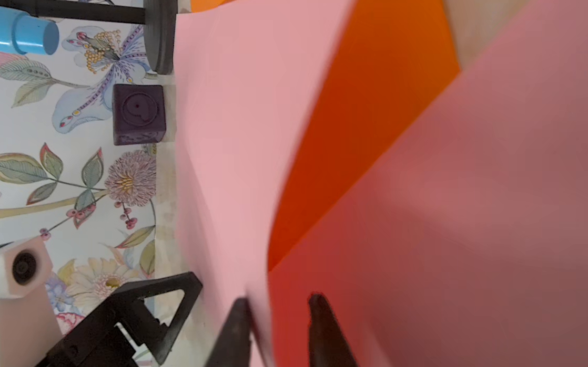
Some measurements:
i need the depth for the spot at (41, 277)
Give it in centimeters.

24.2

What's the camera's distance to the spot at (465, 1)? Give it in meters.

0.061

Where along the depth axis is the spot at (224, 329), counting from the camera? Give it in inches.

3.4

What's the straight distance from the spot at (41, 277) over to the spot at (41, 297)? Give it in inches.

0.6

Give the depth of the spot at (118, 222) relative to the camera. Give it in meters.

0.565

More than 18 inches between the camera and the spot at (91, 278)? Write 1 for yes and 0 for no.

1

